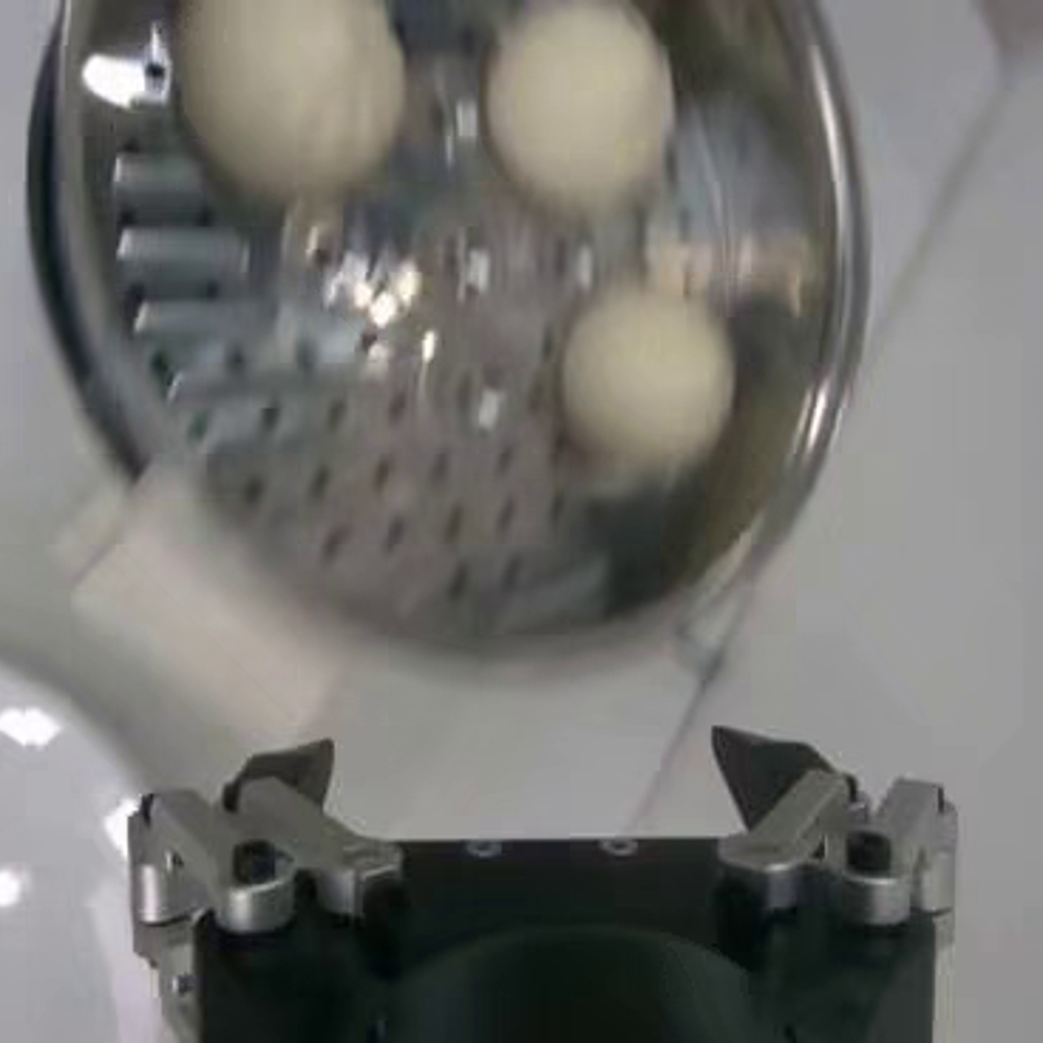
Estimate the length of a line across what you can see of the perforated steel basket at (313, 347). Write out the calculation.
Physical size ~ 29.4 cm
Opposite edges: (60, 325), (863, 325)
Size in the image = 863 - 60 = 803 px
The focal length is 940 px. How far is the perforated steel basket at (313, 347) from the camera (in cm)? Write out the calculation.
Distance from the camera = focal length * physical size / size in the image = 940 * 29.4 / 803 = 34.4 cm
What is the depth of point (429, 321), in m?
0.356
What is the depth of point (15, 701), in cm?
39.9
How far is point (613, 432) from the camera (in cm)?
37.1
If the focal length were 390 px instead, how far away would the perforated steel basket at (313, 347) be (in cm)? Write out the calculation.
Distance from the camera = focal length * physical size / size in the image = 390 * 29.4 / 803 = 14.3 cm
